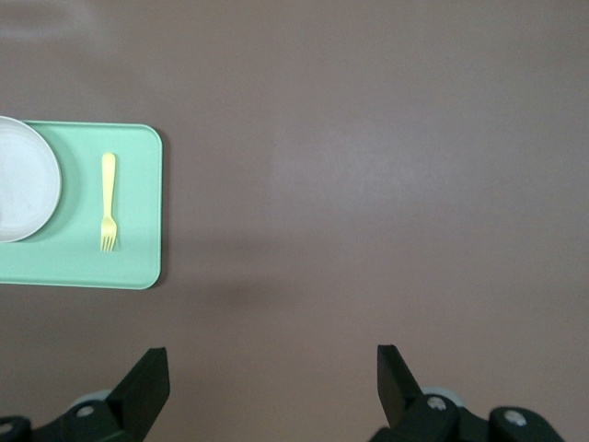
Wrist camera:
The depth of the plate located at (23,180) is 22.6in.
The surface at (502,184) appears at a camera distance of 22.2in.
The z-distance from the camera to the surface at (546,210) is 22.2in.
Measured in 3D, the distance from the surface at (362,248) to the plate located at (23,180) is 22.1in.
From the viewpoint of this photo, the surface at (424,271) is 22.7in away.
